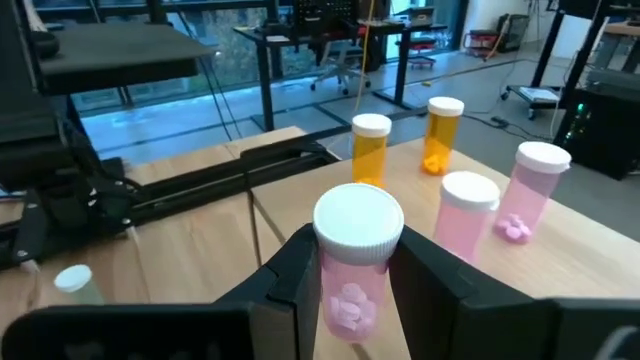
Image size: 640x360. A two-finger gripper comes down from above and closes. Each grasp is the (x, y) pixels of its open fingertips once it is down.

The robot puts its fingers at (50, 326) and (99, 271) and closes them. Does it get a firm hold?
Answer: Yes

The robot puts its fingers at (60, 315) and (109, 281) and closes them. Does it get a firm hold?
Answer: Yes

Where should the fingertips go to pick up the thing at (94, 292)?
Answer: [[56, 314], [112, 282]]

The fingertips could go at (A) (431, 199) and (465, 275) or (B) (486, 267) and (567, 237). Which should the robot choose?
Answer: A

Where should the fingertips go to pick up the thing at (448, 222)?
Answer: [[437, 197], [485, 279]]

